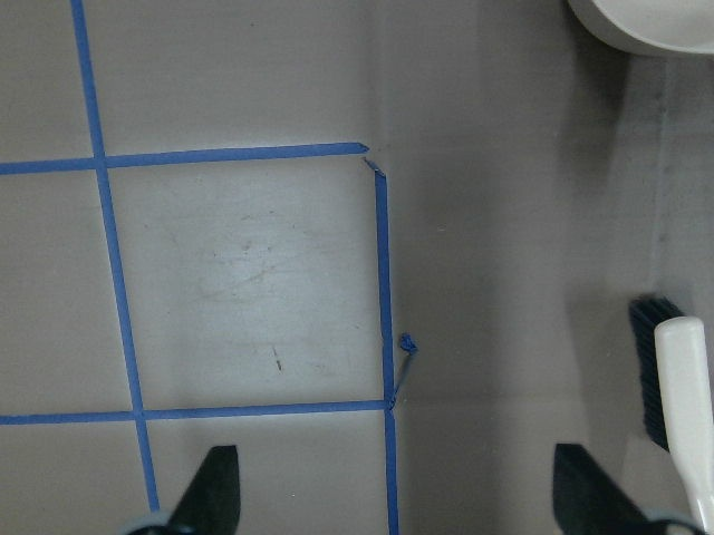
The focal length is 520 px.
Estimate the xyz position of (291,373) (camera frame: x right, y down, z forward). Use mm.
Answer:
(-64, 97, 483)

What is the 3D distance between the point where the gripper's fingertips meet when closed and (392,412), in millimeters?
340

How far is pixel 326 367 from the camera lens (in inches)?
18.97

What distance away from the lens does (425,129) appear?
1.429ft

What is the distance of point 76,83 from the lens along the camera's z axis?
43.1 centimetres

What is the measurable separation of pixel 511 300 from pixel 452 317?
0.055 metres

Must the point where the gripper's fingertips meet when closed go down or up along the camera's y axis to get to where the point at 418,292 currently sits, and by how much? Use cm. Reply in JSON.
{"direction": "up", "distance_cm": 3.7}

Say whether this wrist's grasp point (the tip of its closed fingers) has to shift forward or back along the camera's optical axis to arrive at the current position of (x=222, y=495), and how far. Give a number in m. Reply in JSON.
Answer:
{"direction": "back", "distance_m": 0.031}

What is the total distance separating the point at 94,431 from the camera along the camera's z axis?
1.636ft

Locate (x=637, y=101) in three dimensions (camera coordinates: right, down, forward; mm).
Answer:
(230, -140, 429)

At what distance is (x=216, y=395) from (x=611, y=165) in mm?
409

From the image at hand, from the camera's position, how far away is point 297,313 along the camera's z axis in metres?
0.471

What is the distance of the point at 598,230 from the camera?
45.1 cm

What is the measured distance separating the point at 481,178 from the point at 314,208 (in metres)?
0.146

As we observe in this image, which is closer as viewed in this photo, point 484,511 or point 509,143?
point 509,143

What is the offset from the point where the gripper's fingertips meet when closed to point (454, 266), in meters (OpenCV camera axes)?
(0.072, -0.060, 0.300)

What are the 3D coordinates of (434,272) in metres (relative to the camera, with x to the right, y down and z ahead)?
(0.067, 0.002, 0.462)

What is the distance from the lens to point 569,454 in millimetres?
136

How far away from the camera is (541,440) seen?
19.48 inches

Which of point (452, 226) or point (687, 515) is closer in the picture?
point (452, 226)

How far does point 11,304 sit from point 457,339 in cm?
41.0

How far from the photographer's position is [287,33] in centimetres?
42.1

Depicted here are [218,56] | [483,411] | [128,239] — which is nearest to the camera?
[218,56]

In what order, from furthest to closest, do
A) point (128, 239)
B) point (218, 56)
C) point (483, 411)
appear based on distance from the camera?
1. point (483, 411)
2. point (128, 239)
3. point (218, 56)

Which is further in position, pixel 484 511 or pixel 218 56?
pixel 484 511

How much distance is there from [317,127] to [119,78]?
0.169 meters

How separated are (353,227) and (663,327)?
266 millimetres
